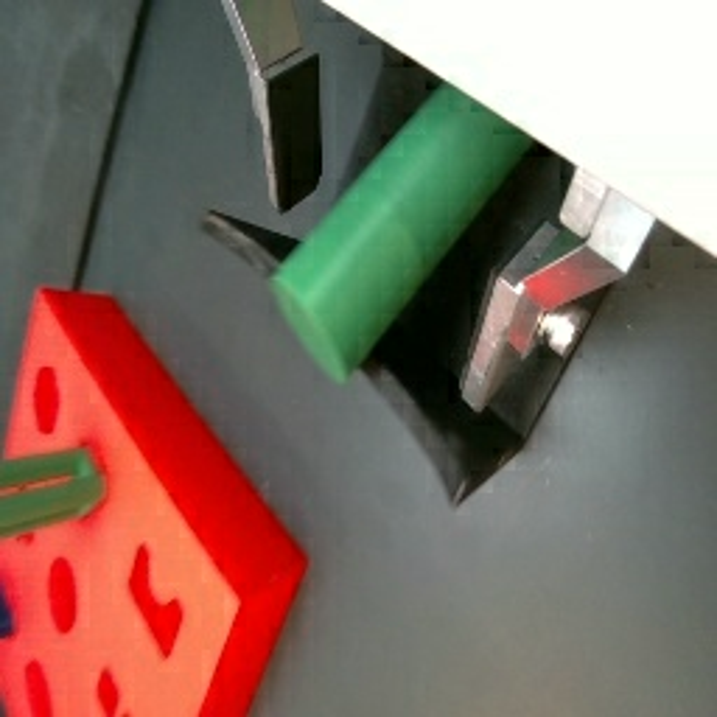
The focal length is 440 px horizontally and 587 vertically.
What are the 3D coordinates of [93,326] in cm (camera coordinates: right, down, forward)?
(-17.5, -1.8, 29.7)

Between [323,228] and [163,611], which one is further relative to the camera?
[163,611]

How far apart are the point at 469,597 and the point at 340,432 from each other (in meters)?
0.082

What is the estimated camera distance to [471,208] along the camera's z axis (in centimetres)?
13.9

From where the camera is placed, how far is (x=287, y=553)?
228mm

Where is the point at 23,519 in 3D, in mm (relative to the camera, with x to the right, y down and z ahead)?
(-163, 59, 218)

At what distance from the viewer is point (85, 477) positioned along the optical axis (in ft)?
0.804

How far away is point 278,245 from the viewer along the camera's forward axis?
0.178 m

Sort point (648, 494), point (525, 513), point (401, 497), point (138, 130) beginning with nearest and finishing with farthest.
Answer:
1. point (648, 494)
2. point (525, 513)
3. point (401, 497)
4. point (138, 130)

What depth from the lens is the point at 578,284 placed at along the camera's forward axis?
0.100 metres

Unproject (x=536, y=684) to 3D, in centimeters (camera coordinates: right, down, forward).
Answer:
(7.4, 9.6, 17.2)

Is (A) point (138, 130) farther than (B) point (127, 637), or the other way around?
(A) point (138, 130)

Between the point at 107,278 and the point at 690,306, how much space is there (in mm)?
362

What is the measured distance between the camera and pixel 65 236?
344 millimetres

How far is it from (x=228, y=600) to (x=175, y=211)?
0.196 metres

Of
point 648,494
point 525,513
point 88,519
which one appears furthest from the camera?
point 88,519

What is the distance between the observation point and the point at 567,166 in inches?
6.21

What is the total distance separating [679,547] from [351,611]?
14.0 centimetres

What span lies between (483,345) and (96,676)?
0.270 meters

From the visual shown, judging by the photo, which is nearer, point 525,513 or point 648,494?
point 648,494

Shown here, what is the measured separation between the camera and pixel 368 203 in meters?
0.128

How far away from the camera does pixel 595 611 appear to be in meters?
0.161

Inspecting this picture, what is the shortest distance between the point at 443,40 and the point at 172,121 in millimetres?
270
